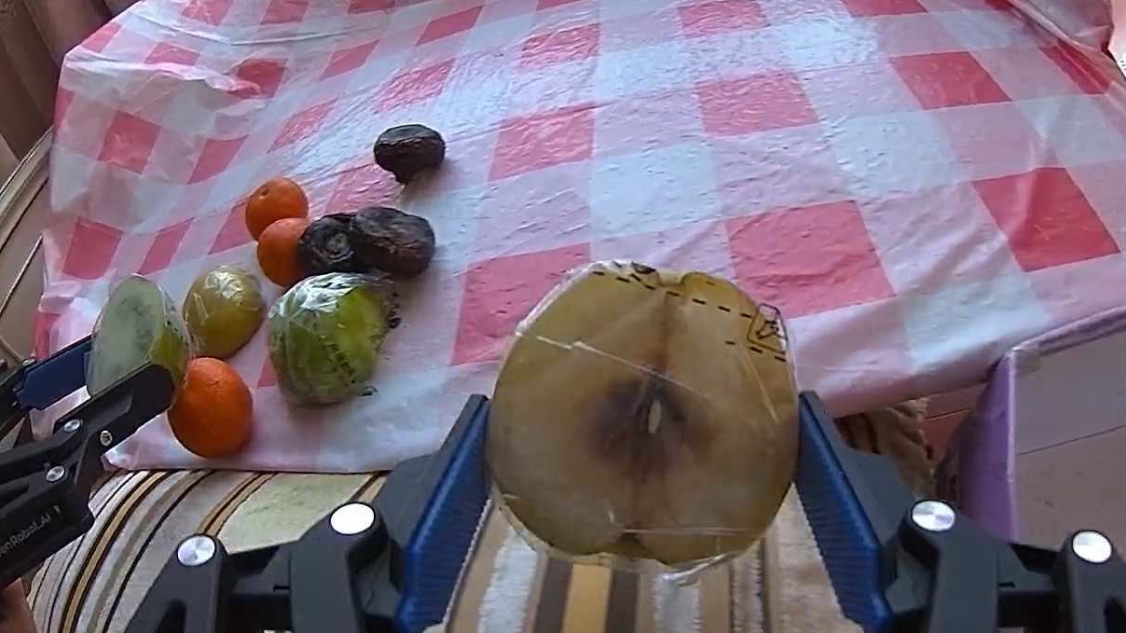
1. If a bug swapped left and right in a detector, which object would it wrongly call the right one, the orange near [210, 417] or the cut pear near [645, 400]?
the orange
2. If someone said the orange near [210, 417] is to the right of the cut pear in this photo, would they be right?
no
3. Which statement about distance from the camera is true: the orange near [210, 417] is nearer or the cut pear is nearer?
the cut pear is nearer
